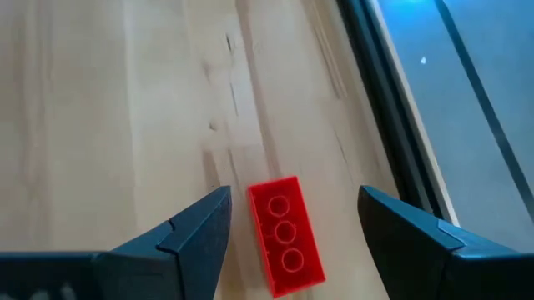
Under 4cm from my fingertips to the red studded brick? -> no
